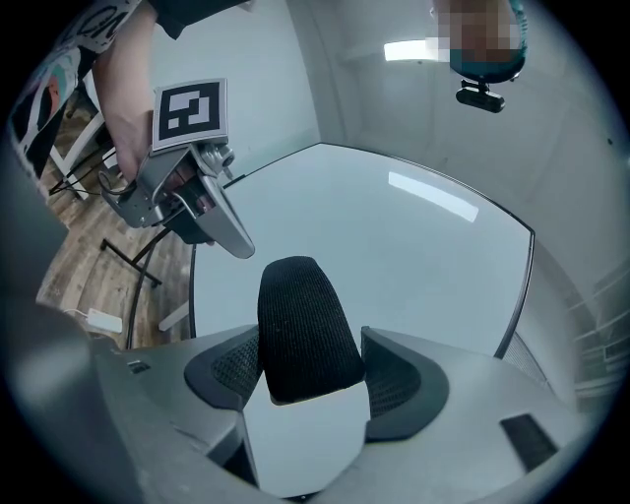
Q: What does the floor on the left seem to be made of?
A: The floor seems to be made of wood or wood-look planks.
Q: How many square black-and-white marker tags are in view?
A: There is one square black-and-white marker tag in view.
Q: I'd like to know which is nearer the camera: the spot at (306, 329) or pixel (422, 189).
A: The spot at (306, 329)
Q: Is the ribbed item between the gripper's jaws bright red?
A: No, it's black.
